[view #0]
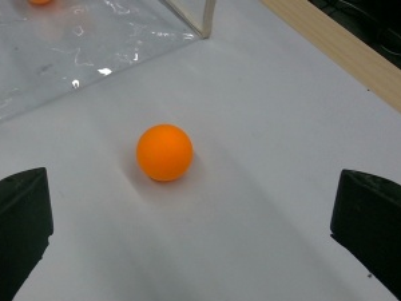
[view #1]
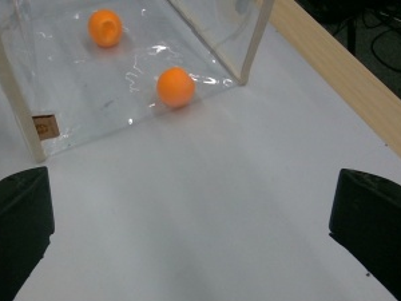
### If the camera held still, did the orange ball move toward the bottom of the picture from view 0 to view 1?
no

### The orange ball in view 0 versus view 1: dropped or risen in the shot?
dropped

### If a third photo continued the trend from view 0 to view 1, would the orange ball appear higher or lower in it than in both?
higher

